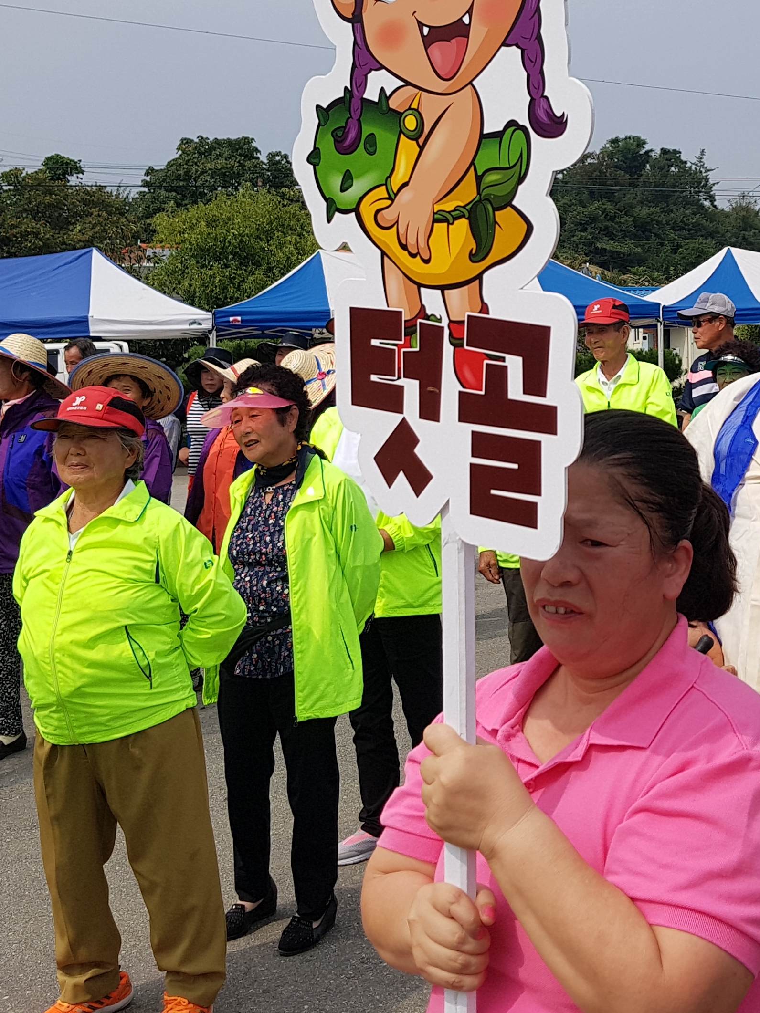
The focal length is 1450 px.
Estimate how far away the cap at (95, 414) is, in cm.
327.0
